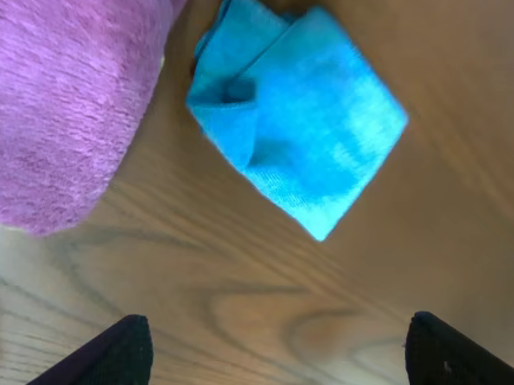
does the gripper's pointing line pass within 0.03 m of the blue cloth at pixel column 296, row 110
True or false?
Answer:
True.
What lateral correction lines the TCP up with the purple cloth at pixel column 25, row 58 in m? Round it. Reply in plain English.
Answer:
Centering the tool tip on the purple cloth at pixel column 25, row 58 calls for a sideways translation of 0.11 m left.
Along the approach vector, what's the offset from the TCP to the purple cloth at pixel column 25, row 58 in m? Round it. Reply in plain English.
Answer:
For the fingertips to be even with the purple cloth at pixel column 25, row 58, the arm must advance 0.11 m.
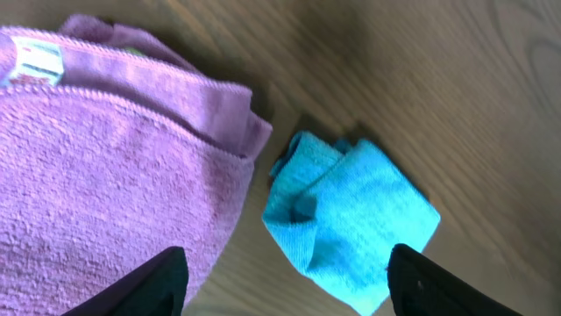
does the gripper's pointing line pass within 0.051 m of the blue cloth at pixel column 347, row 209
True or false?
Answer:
False.
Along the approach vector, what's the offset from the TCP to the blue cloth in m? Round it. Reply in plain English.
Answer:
For the fingertips to be even with the blue cloth, the arm must advance 0.13 m.
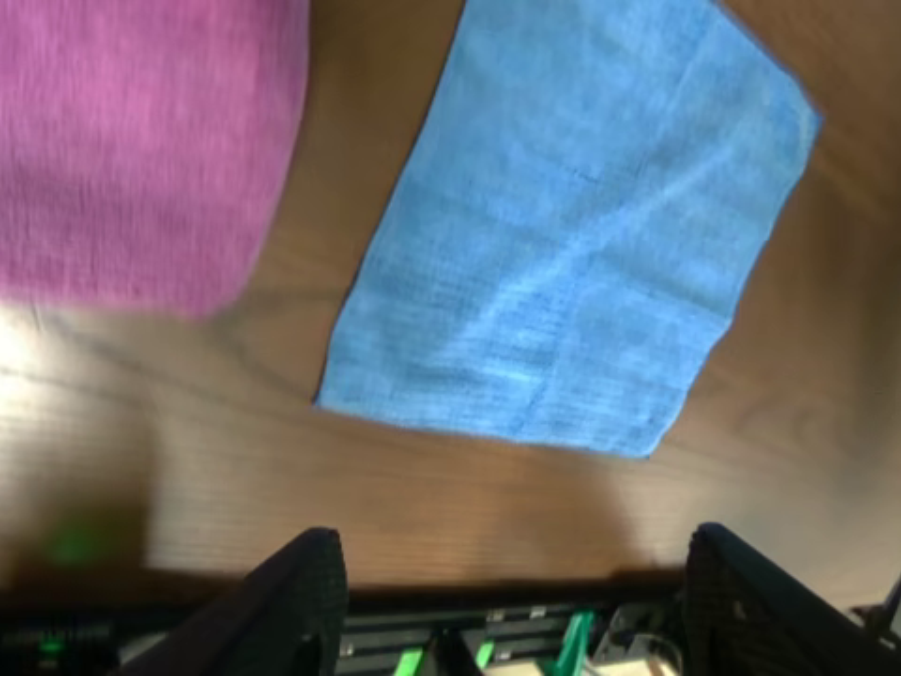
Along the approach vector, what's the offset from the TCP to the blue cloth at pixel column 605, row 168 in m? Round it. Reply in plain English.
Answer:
For the fingertips to be even with the blue cloth, the arm must advance 0.32 m.
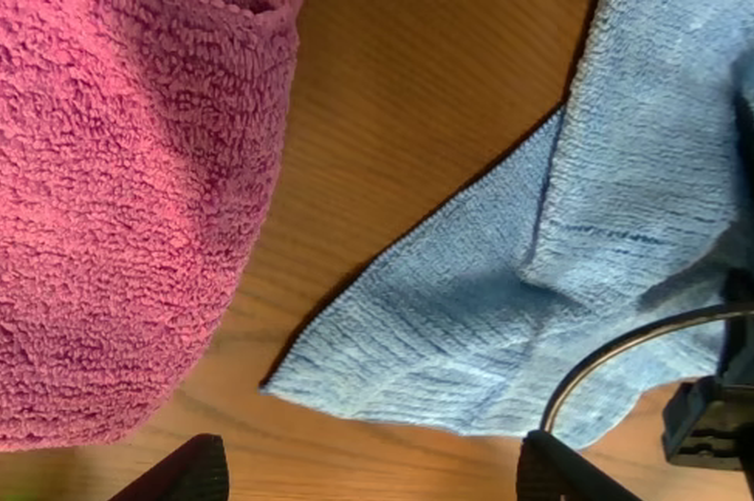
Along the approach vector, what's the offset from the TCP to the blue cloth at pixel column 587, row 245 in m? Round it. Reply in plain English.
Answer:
For the fingertips to be even with the blue cloth at pixel column 587, row 245, the arm must advance 0.18 m.
